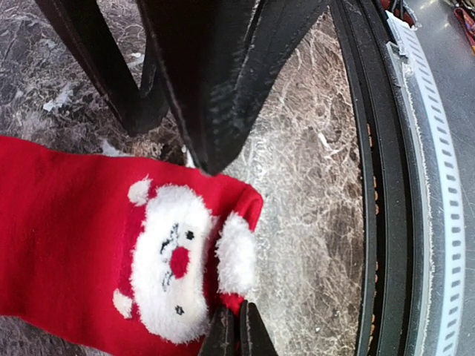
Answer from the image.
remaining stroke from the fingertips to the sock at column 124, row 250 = 0.01 m.
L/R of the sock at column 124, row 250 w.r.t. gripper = Left.
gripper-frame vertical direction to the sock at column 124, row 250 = Up.
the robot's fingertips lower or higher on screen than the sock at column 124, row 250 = Lower.
